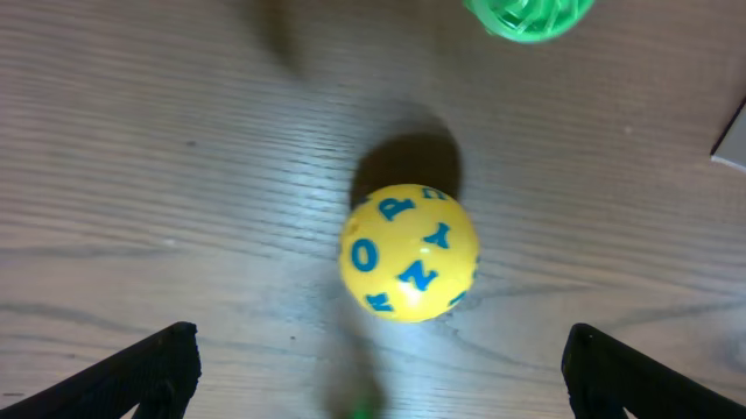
- Which side of the yellow ball, right or left from the camera's view, is nearer to the green round toy for a hand to reach in?
- Right.
- After rotating the picture a whole turn, is the green round toy on the right or left of the yellow ball?
- Right.
- With image rows numbered from the top starting at zero, is the row number of the yellow ball smaller than that of the green round toy?
- No.
- Trimming the image upward from its lower edge, which of the yellow ball or the green round toy is the first to be trimmed off?
- The yellow ball.
